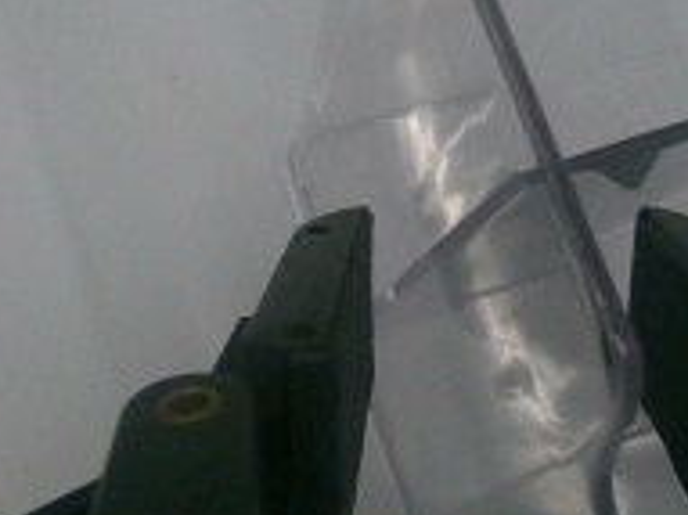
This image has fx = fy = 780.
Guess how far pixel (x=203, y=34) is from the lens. about 0.169 metres
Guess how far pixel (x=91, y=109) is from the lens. about 0.161 metres
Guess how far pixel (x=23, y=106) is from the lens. about 0.158 metres
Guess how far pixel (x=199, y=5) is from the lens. about 0.170 metres
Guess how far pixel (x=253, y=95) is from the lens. about 0.168 metres
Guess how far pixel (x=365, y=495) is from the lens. about 0.153 metres
